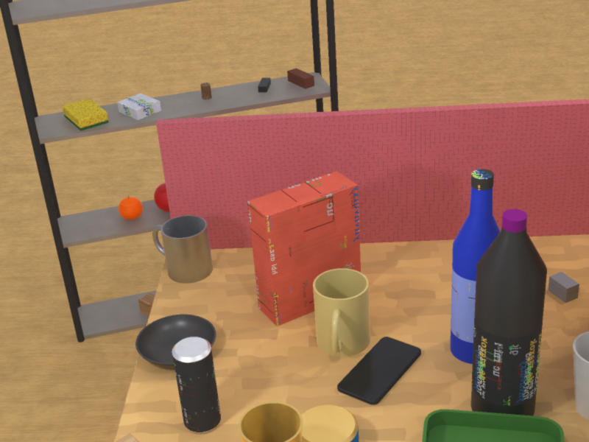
Question: i need the depth for the block at (563,286)
Use feet.
Answer: 4.9

Question: Which is closer to where the photo was taken from, the box at (302,241) or point (58,113)?
Answer: box at (302,241)

Question: Work out which of the mug at (343,315) and point (28,381) is closer to the camera.
Answer: mug at (343,315)

Question: Give me the depth of the bottle at (508,321). Use feet.
Answer: 3.8

Question: Which object has the greater depth, point (241,214) or point (266,309)?
Answer: point (241,214)

